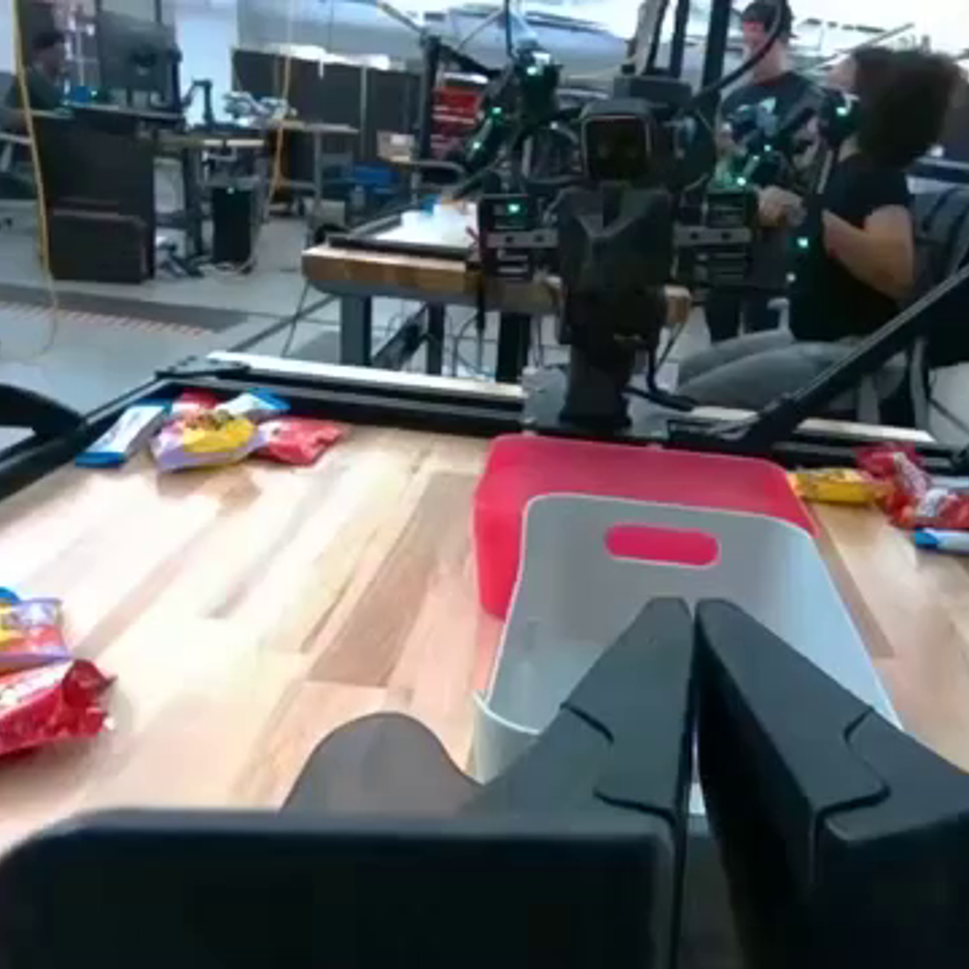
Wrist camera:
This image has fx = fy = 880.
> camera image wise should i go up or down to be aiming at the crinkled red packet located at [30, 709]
It has to go down to point at the crinkled red packet located at [30, 709].
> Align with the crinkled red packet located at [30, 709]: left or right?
Confirmed: left.
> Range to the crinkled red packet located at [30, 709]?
Looks like 33.5 cm.
